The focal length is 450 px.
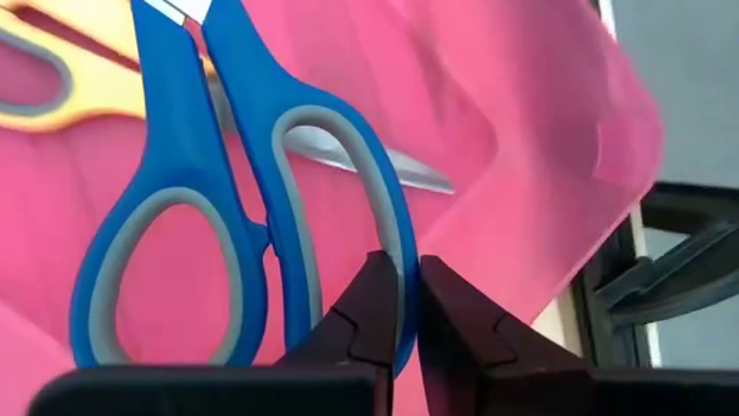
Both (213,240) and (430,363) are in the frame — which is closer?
(430,363)

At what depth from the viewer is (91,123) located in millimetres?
154

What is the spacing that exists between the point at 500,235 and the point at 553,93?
6.5cm

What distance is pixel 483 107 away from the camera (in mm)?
193

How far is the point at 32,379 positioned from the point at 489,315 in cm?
16.5

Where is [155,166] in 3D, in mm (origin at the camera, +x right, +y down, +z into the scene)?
(-48, -9, 101)

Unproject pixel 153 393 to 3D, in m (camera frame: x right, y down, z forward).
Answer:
(-0.017, 0.014, 0.035)

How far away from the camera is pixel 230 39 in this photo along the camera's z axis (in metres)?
0.104

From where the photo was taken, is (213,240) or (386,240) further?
(213,240)

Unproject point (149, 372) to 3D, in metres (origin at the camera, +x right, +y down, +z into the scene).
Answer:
(-0.018, 0.013, 0.037)

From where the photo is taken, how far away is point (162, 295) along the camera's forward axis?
0.546ft

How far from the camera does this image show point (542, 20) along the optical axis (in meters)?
0.186

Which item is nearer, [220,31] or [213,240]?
[220,31]

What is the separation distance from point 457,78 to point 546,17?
0.144 ft

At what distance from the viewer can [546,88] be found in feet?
0.632

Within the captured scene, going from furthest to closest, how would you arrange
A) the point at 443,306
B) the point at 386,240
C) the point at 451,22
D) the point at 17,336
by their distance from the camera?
the point at 451,22, the point at 17,336, the point at 386,240, the point at 443,306

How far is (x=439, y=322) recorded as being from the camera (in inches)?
3.02

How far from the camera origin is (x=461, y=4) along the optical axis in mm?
185

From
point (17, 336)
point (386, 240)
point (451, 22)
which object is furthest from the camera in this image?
point (451, 22)

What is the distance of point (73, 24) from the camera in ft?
0.445

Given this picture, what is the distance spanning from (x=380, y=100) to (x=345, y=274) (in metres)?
0.072

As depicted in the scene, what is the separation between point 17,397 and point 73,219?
2.55 inches

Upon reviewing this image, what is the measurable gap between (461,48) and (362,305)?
5.66 inches
